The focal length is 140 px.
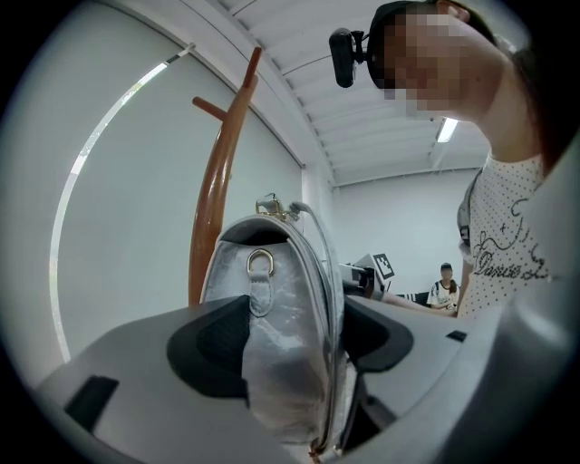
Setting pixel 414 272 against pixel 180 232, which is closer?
pixel 180 232

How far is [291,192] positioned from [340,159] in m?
1.298

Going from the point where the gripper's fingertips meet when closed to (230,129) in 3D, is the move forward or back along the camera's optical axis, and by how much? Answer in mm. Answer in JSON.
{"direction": "forward", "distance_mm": 54}

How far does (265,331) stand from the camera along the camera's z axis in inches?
2.98

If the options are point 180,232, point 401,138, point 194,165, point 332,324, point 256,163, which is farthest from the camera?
point 401,138

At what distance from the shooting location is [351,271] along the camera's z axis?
0.672 feet

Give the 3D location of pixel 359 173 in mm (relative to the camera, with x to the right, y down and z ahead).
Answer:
(1263, -1079, 2312)

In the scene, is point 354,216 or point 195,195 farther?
point 354,216

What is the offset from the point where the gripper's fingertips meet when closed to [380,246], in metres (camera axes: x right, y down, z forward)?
(1.475, 0.204, 1.957)

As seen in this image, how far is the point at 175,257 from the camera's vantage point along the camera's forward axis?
17.18 inches

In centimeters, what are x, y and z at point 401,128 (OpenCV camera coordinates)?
(145.7, -137.6, 127.7)

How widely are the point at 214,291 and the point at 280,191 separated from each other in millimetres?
1194

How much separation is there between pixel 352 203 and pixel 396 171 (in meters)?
1.027

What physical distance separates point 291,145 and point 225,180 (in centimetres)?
153.4

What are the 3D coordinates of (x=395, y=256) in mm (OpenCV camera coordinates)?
(1715, 419, 1935)

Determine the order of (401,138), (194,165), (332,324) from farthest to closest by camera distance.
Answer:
(401,138) → (194,165) → (332,324)

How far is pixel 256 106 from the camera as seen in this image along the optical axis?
2.928 feet

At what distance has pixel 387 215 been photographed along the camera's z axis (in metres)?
2.091

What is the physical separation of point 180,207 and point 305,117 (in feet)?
4.982

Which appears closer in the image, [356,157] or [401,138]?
[401,138]

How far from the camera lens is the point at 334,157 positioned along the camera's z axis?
6.614 ft

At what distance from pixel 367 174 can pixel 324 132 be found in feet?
3.993

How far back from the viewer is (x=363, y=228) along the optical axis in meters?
2.218

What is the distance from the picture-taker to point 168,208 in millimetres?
426

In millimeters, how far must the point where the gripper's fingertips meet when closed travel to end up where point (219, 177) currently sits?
155

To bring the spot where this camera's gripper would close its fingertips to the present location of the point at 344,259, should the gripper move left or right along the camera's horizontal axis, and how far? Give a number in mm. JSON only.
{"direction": "right", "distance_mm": 905}

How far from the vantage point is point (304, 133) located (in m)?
1.342
